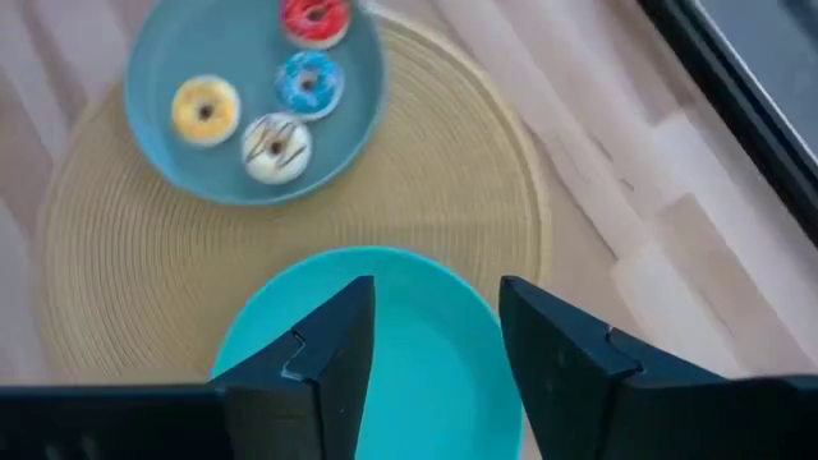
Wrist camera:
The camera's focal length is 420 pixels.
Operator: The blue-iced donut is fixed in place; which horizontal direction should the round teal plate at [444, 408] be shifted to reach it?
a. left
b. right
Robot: a.
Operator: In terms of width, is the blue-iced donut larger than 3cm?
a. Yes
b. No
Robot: a.
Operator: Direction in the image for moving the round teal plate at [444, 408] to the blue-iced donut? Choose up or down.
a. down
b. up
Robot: b.
